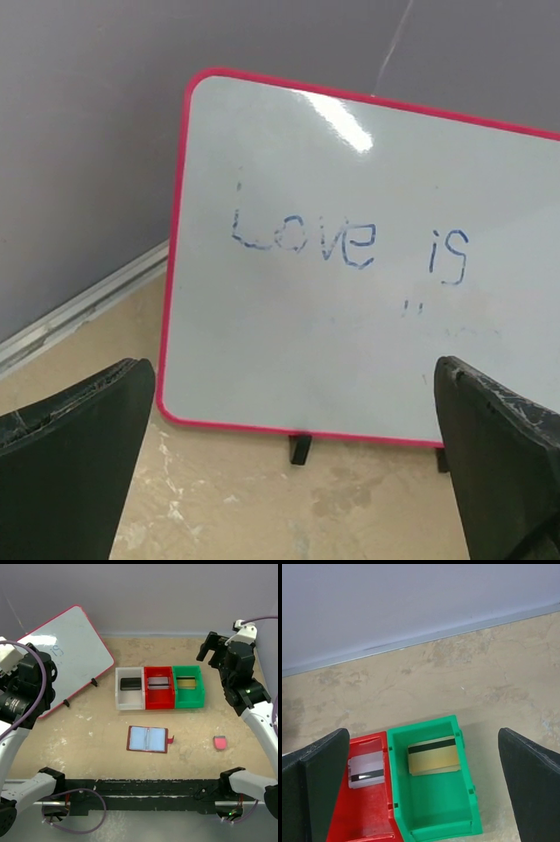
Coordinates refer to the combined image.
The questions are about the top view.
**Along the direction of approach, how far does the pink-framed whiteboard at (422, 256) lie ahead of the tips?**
about 21.6 centimetres

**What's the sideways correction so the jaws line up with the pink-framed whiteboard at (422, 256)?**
9.5 centimetres to the right

